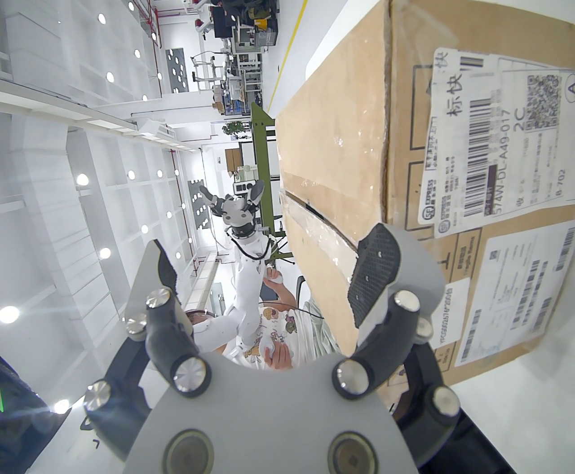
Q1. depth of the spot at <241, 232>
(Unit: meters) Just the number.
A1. 0.5

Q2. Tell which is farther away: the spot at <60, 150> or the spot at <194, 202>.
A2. spot at <194, 202>

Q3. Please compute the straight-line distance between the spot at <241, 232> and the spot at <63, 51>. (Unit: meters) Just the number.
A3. 5.7

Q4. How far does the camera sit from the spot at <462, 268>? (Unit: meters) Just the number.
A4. 0.1

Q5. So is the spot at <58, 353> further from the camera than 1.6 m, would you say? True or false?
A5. true

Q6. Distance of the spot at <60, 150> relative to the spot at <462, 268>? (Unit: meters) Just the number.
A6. 5.9

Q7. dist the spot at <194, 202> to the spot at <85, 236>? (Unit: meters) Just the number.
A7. 3.4

